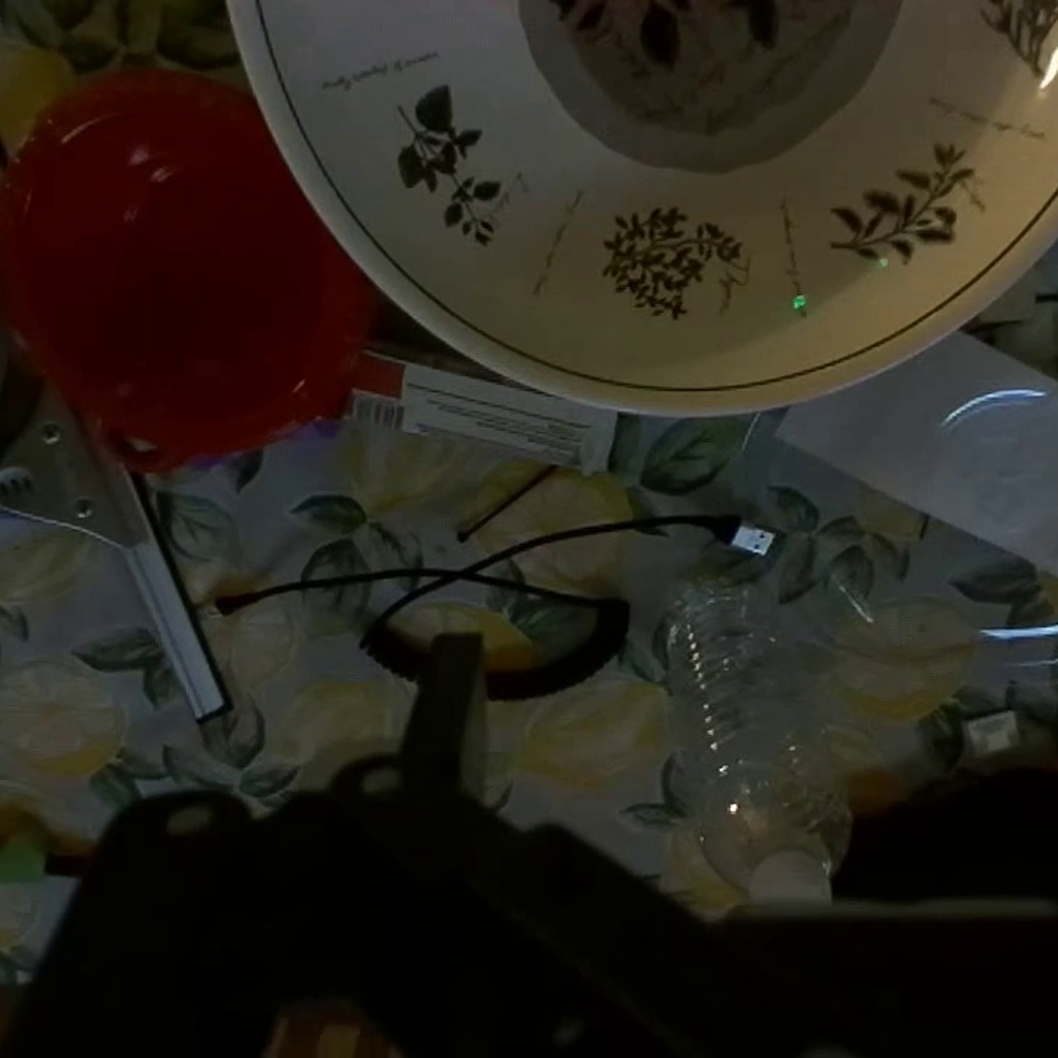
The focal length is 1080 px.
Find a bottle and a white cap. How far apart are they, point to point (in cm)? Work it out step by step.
Bottle: pixel (757, 766), depth ≈ 40.9 cm
White cap: pixel (789, 879), depth ≈ 37.3 cm
Offset in the image plane ≈ 3.2 cm
Depth offset = 40.9 − 37.3 = 3.6 cm
Straight-line distance = √(offset in the image plane² + depth offset²) = √(3.2² + 3.6²) = 4.8 cm
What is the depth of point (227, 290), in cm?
46.4
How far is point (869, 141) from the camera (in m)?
0.440
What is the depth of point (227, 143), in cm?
41.8
